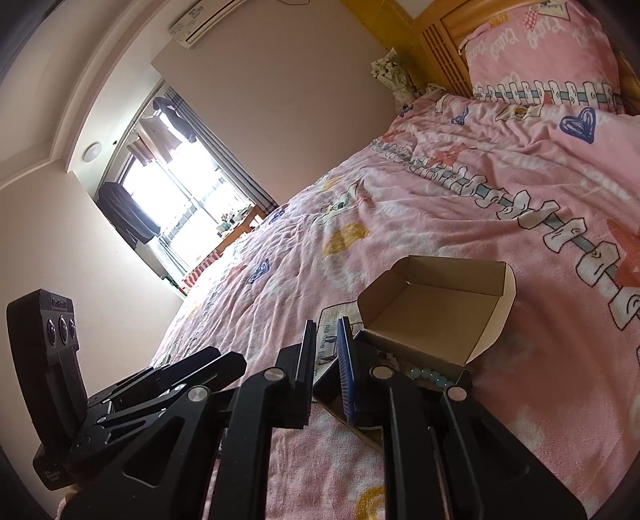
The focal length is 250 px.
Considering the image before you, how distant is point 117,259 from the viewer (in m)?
1.676

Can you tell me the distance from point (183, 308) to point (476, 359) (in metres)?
1.377

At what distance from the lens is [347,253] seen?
52.9 cm

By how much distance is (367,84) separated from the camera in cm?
142.9

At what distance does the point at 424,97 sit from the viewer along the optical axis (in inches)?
41.71

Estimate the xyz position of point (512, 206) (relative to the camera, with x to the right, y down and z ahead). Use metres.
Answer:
(0.303, -0.092, 0.298)

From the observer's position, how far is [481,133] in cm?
51.8

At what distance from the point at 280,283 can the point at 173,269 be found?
292.4 centimetres

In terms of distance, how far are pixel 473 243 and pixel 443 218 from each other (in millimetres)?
98

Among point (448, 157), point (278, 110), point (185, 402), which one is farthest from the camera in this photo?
point (278, 110)

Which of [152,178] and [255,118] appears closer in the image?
[255,118]

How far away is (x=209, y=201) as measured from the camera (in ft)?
8.838

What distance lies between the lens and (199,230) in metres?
2.864

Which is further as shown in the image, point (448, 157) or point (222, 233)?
point (222, 233)

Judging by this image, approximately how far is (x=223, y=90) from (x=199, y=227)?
1.813 meters

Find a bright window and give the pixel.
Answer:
(176, 188)

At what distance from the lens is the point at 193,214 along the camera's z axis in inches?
108.35

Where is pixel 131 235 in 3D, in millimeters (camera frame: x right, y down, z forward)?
(-2129, -322, 2127)
